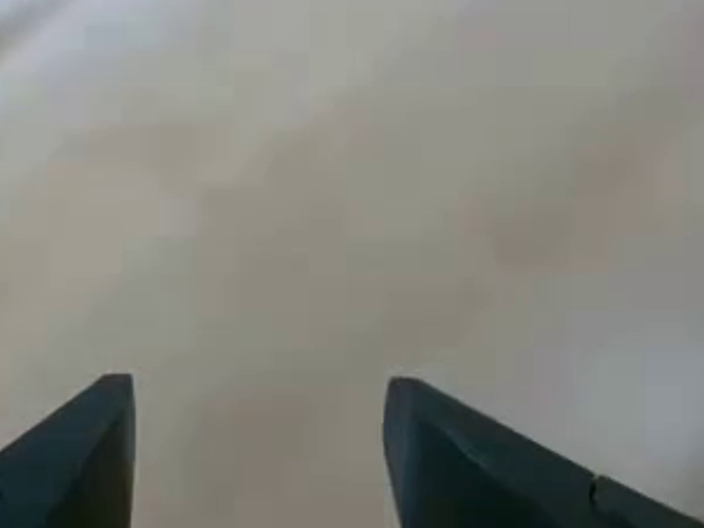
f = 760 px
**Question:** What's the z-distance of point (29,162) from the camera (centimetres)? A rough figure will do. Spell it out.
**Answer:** twenty-three centimetres

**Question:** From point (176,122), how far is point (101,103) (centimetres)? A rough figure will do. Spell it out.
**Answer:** three centimetres

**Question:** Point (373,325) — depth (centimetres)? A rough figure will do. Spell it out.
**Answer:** twenty-one centimetres

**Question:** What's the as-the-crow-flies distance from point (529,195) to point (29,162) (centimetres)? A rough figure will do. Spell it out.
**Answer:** fifteen centimetres

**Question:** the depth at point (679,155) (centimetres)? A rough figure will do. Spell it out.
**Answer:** twenty-three centimetres

